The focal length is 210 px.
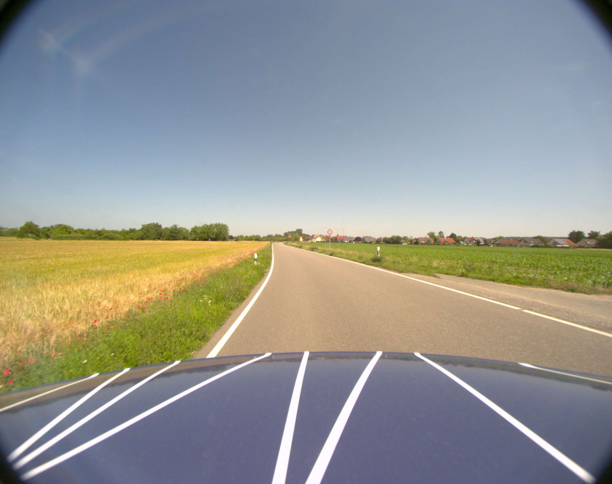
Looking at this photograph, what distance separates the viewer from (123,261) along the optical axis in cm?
1626

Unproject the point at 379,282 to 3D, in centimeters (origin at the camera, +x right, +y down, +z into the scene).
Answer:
(282, 147, 836)

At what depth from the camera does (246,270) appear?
10.9 meters

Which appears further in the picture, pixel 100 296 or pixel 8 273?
pixel 8 273

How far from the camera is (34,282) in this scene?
8.94 m

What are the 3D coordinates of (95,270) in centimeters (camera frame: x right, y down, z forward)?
(-1165, 145, 1180)

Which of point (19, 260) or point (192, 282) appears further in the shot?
point (19, 260)

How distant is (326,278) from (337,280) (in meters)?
0.70

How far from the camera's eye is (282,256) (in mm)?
23519

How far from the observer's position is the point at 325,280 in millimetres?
9283

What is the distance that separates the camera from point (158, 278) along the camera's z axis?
929cm

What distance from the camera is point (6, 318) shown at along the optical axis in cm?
509

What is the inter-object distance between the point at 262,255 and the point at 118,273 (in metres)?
10.4

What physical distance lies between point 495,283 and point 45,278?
19541 millimetres

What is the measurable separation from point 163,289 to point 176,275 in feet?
11.9

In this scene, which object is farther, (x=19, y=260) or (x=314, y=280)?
(x=19, y=260)

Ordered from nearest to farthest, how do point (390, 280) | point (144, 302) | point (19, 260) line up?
point (144, 302)
point (390, 280)
point (19, 260)

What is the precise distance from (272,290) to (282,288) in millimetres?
432

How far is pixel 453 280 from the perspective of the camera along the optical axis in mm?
10487

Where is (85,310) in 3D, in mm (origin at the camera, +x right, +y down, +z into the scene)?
(-5229, 1561, 5065)

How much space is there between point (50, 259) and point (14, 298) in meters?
14.6

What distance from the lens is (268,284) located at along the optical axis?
902 cm

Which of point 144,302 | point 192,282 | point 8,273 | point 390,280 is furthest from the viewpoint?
point 8,273
